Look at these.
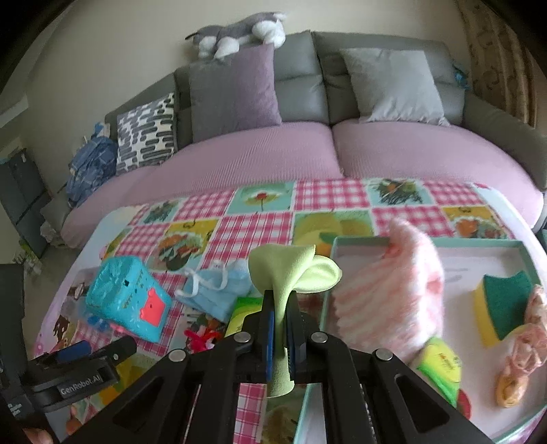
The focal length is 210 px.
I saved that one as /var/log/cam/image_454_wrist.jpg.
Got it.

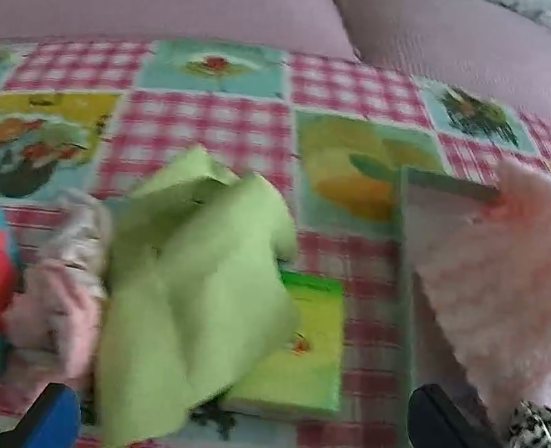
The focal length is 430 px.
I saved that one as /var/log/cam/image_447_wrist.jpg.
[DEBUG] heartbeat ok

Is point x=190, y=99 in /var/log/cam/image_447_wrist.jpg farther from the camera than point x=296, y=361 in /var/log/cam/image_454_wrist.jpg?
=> Yes.
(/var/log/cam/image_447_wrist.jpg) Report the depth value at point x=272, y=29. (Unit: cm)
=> 43.1 centimetres.
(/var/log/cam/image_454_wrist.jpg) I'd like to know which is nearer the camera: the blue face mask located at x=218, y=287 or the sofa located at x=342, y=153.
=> The blue face mask.
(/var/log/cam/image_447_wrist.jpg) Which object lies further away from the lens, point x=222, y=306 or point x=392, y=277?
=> Point x=392, y=277.
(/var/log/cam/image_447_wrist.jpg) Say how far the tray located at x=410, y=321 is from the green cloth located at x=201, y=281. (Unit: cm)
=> 9.2 centimetres.
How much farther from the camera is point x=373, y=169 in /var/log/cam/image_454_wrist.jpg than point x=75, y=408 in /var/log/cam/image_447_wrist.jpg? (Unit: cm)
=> 31.3 centimetres.
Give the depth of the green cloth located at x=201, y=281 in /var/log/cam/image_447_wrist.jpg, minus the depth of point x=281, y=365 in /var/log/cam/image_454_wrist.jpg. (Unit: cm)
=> 5.5 centimetres.
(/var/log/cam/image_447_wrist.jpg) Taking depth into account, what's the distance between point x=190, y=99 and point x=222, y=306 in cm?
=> 19.8 centimetres.
